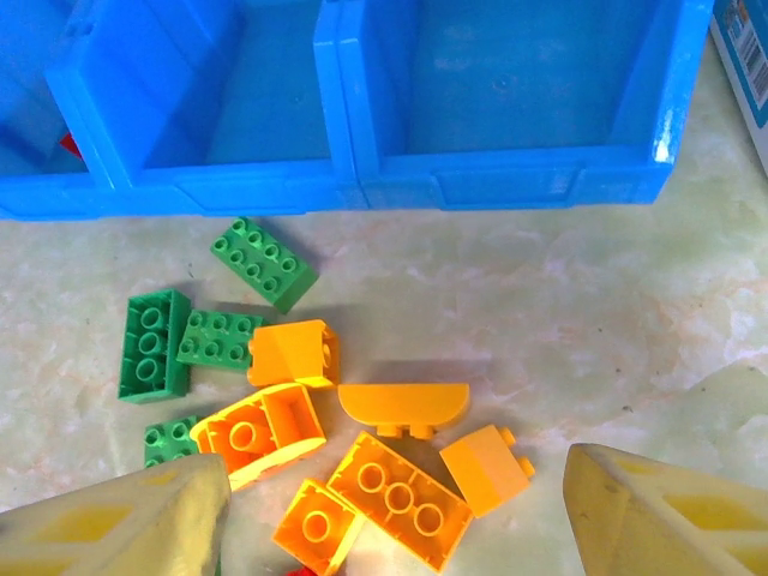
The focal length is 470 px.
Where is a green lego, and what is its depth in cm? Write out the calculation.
Position in the image: (273, 270)
Edges: (246, 282), (279, 244)
Span in pixels = √((279 − 246)² + (282 − 244)²) = 50 px
Actual span ≈ 3.1 cm
Distance from the camera = focal length × actual span ÷ span in pixels = 470 × 3.1 ÷ 50 = 29.1 cm
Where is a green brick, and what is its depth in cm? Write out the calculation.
Position in the image: (217, 336)
Edges: (217, 368), (224, 313)
Span in pixels = √((224 − 217)² + (368 − 313)²) = 55 px
Actual span ≈ 3.1 cm
Distance from the camera = focal length × actual span ÷ span in pixels = 470 × 3.1 ÷ 55 = 26.5 cm
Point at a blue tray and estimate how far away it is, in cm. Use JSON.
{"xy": [201, 107], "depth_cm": 34.1}
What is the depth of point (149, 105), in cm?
29.1
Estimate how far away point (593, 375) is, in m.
0.239
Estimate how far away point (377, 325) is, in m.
0.273
